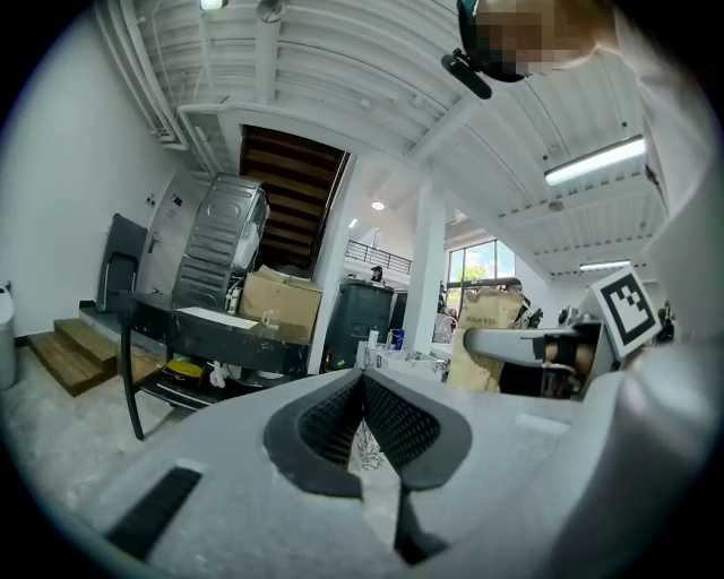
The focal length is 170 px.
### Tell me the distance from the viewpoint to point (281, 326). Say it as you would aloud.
Three feet

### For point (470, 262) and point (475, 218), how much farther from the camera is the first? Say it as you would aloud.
Eleven feet

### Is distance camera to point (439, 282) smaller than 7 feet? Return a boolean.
True

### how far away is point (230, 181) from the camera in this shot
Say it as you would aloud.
Four feet

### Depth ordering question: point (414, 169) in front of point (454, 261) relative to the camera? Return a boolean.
True

